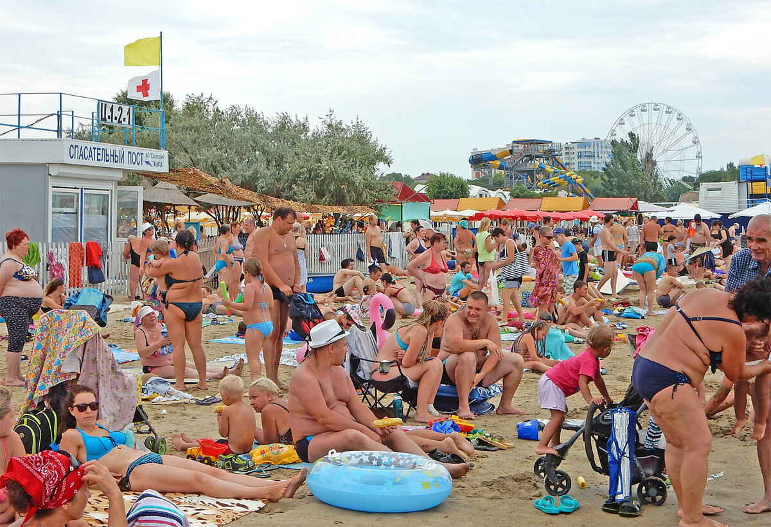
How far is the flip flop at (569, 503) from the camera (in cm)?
457.0
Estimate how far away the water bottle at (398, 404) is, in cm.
666.8
